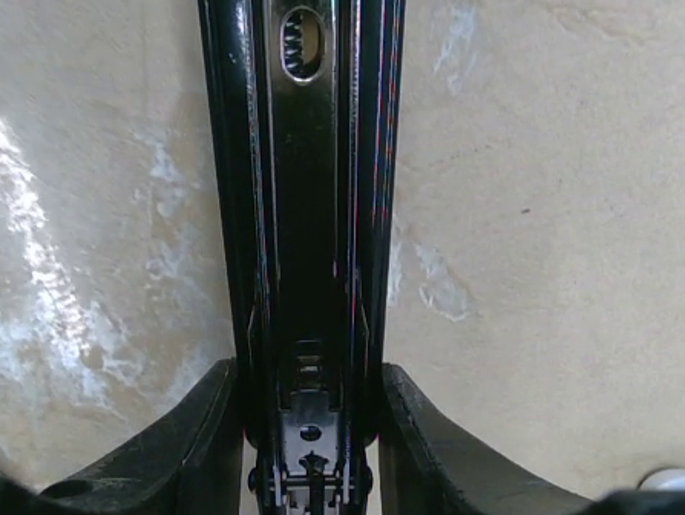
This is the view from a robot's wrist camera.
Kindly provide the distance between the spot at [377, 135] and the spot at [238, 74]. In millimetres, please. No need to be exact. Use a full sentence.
The distance from the spot at [377, 135] to the spot at [238, 74] is 26 millimetres.
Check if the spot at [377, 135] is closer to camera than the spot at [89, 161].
Yes.
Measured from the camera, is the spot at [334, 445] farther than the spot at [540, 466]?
No.
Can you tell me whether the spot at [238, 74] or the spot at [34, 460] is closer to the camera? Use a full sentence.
Between the spot at [238, 74] and the spot at [34, 460], the one that comes first in depth is the spot at [238, 74].
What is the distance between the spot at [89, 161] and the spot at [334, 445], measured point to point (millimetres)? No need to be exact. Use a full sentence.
Measured in 3D, the distance from the spot at [89, 161] to the spot at [334, 445] is 103 millimetres.
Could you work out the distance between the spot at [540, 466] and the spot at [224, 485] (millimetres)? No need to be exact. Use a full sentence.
A straight line from the spot at [540, 466] to the spot at [224, 485] would be 170 millimetres long.
